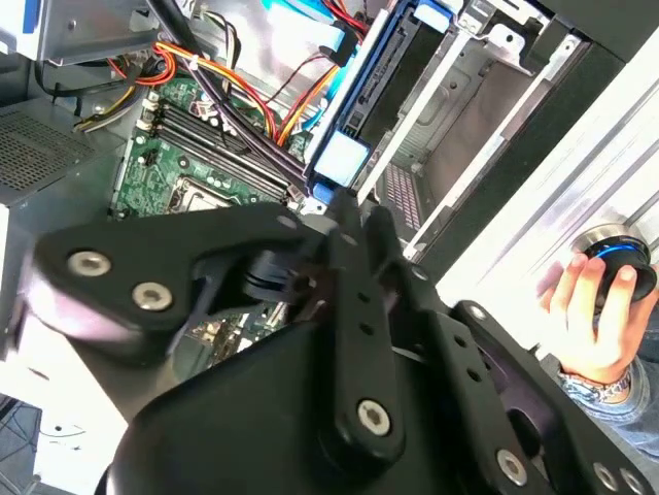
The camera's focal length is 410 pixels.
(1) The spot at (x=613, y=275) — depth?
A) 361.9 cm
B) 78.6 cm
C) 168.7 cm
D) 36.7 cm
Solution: D
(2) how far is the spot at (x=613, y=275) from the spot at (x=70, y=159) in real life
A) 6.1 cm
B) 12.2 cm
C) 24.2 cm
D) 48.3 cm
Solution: D
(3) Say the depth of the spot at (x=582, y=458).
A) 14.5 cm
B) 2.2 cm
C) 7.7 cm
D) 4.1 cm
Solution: C
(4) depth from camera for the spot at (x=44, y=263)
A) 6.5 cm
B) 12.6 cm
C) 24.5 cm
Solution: A
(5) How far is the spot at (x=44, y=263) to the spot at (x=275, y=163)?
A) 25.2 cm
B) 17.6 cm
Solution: A
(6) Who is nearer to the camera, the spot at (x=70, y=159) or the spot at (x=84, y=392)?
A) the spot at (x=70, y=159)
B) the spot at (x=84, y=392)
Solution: B
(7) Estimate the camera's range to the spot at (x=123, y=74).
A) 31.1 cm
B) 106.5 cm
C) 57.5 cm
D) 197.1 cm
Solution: A
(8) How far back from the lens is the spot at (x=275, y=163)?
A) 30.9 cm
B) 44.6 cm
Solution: A
